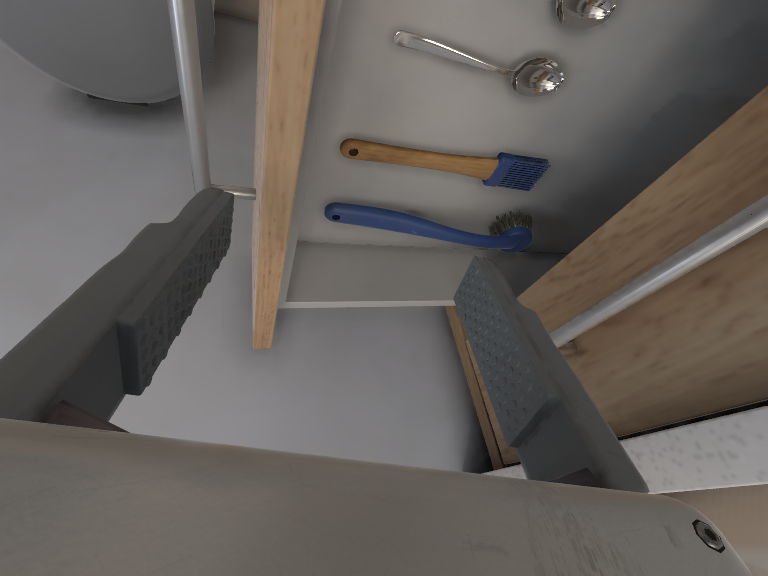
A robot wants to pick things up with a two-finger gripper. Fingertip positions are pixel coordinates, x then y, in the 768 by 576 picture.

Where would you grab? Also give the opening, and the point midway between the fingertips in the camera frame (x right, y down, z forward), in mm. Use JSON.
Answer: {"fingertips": [[440, 175], [459, 141]], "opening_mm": 39, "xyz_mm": [61, -120, 346]}

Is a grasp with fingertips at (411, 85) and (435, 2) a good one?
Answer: No

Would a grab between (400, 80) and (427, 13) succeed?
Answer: No

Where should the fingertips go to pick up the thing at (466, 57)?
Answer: [[464, 77], [482, 35]]

